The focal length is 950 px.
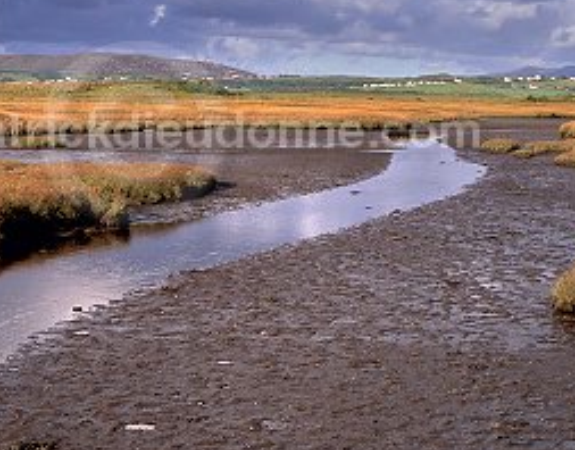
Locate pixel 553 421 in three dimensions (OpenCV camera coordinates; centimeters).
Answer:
(359, 267, 1403)

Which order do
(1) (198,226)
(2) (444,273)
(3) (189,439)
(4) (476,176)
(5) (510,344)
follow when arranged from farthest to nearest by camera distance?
(4) (476,176) > (1) (198,226) > (2) (444,273) > (5) (510,344) > (3) (189,439)

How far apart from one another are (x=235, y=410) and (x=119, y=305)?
24.6ft

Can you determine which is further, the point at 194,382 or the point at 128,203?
the point at 128,203

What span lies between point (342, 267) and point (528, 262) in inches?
207

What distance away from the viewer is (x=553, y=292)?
70.2ft

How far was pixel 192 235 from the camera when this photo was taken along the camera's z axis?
31.8 m

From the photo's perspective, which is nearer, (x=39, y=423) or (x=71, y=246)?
(x=39, y=423)

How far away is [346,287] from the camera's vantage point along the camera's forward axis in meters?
23.1

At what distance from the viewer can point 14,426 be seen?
13.0 metres

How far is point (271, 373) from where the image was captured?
51.6 ft

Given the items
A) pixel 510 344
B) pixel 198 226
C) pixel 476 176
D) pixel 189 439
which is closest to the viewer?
pixel 189 439

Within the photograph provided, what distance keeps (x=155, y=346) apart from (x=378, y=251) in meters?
12.4

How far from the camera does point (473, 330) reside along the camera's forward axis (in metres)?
19.1

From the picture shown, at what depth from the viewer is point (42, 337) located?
17869mm

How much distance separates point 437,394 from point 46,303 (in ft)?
31.7

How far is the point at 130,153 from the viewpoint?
211 ft

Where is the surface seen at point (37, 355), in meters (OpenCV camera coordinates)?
(-4.39, 2.31, 16.56)

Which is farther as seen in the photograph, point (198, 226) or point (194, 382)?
point (198, 226)

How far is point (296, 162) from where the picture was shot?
62364mm

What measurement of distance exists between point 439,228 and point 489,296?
11.3m

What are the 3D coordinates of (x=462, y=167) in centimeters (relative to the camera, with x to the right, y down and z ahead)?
(1084, -372, 6174)

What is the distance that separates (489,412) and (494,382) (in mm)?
1516
